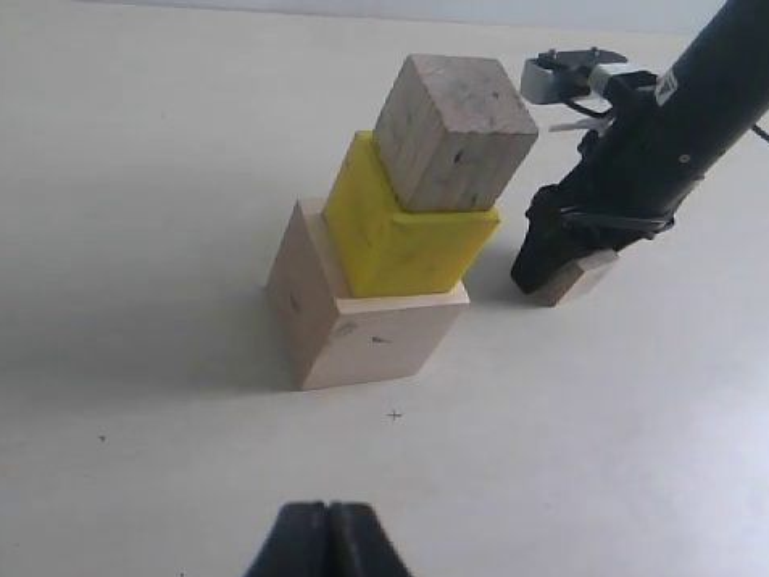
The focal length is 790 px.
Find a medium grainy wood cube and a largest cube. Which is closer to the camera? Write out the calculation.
Medium grainy wood cube: pixel (455, 128), depth ~ 33.4 cm
Largest cube: pixel (349, 339), depth ~ 42.6 cm
Depths: 33.4 < 42.6
Closer: medium grainy wood cube
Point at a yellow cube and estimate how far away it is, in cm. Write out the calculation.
Position in the image: (395, 250)
Edge pixels: (331, 194), (463, 275)
Size in pixels = sqrt((463 - 331)**2 + (275 - 194)**2) = 155 px
Physical size ~ 8.1 cm
Depth = focal length * physical size / size in pixels = 790 * 8.1 / 155 = 41.3 cm
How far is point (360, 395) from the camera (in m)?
0.473
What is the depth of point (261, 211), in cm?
53.4
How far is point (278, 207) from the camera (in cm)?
54.1
